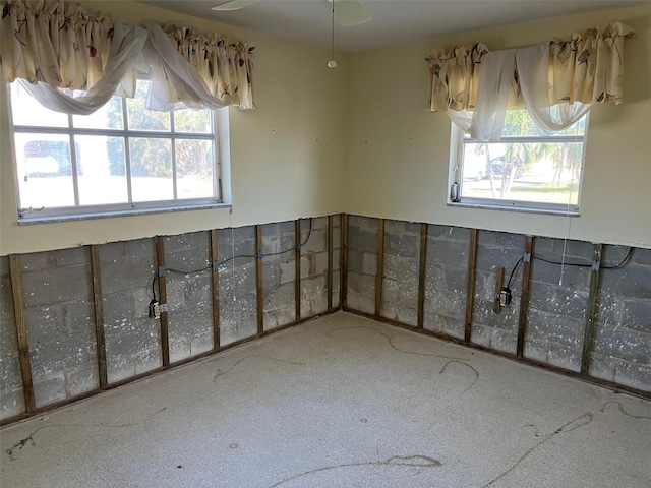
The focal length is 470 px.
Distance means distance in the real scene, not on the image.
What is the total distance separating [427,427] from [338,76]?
3102 millimetres

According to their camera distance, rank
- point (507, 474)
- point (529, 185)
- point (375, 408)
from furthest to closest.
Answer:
point (529, 185), point (375, 408), point (507, 474)

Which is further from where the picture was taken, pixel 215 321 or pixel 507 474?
pixel 215 321

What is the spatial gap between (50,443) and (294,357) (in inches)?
67.2

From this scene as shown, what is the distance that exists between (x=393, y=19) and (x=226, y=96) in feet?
4.18

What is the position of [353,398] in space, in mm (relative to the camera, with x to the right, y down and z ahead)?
(185, 1019, 3088)

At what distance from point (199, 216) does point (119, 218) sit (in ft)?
1.94

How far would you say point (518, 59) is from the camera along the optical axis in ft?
10.7

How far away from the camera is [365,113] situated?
4.32m

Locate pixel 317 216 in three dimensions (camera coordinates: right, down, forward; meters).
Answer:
(-0.07, -0.26, 4.38)

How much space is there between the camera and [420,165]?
3996mm

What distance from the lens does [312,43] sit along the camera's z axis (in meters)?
3.95

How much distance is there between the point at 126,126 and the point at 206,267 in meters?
1.16

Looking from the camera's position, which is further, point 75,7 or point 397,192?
point 397,192

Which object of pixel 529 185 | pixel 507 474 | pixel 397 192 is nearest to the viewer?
pixel 507 474

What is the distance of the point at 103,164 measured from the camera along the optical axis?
2.98 meters

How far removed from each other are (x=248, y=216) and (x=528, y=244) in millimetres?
2177

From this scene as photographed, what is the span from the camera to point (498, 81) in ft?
11.0

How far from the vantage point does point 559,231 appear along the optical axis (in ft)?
11.0

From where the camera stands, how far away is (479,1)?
284 centimetres

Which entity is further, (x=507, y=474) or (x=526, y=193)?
(x=526, y=193)

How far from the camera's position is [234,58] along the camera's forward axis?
11.0 ft

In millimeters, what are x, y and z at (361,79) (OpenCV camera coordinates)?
(332, -1509, 4289)
